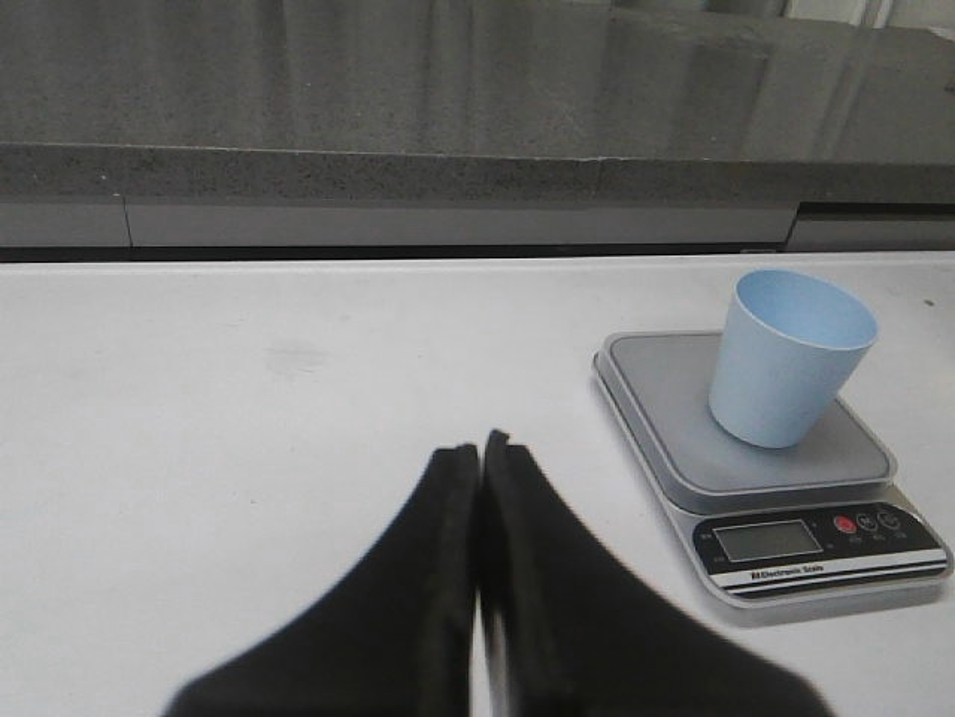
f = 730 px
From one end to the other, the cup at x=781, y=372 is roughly 10 cm.
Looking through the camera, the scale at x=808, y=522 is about 41 cm away.
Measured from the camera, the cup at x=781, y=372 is 39 cm away.
